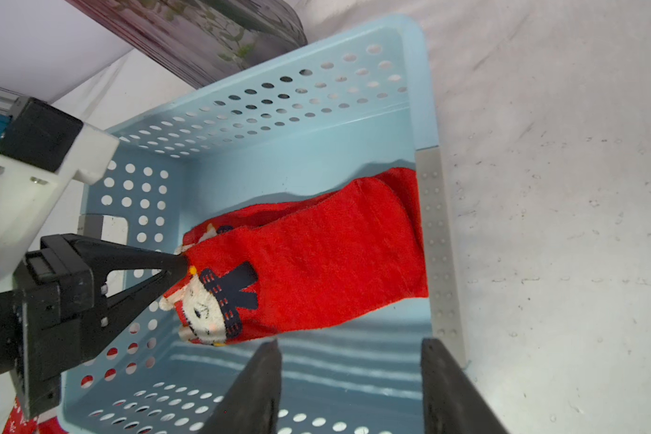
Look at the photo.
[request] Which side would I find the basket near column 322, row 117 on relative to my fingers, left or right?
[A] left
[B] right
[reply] A
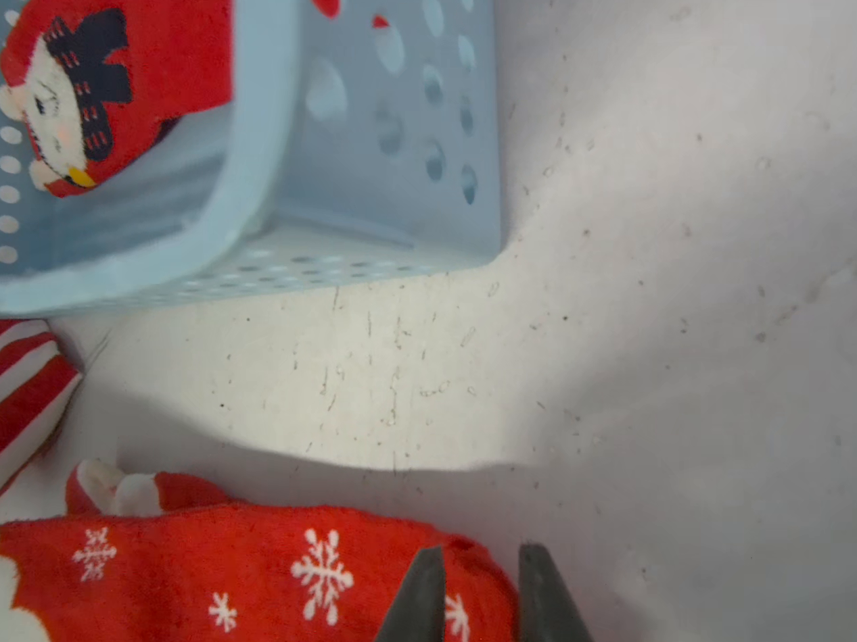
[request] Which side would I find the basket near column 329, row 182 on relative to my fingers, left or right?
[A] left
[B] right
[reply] A
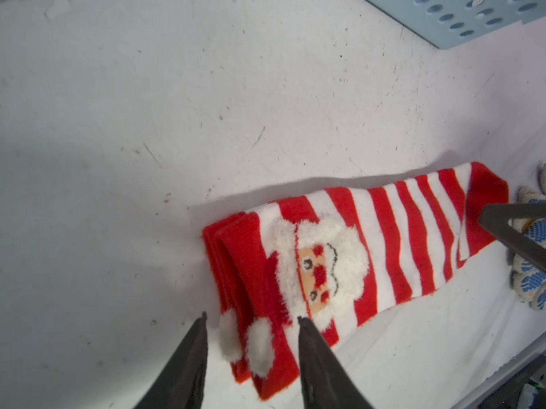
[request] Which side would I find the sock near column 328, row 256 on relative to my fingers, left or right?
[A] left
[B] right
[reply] B
